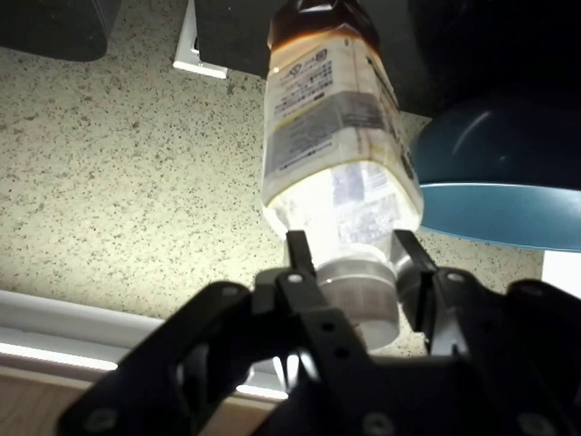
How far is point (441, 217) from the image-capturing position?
22.59 inches

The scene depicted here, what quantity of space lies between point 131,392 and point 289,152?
134 mm

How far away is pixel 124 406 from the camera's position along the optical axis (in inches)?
3.14

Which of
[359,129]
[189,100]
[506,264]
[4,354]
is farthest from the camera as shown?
[506,264]

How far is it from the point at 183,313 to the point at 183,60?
52.1 cm

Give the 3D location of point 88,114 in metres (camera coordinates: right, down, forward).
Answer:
(-0.252, -0.129, 0.545)

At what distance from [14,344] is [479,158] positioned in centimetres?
49.4

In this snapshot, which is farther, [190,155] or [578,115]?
[190,155]

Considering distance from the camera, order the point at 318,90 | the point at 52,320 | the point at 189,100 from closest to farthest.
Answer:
the point at 318,90
the point at 52,320
the point at 189,100

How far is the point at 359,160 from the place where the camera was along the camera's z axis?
179 millimetres

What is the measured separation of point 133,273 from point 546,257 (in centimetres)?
57.4

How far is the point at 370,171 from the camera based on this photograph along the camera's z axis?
0.179 metres

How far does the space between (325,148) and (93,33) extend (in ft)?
1.224

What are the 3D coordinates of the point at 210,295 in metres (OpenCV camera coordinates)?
(-0.021, 0.021, 0.116)

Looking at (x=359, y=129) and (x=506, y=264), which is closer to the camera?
(x=359, y=129)

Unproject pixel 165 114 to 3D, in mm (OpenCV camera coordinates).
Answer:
(-160, -133, 561)

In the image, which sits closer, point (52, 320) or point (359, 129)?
point (359, 129)

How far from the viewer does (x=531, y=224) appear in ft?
1.889

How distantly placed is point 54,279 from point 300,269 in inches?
18.87

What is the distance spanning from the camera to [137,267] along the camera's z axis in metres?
0.535

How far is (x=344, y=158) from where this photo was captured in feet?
0.590

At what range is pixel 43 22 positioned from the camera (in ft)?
1.450

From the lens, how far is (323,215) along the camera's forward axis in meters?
0.180
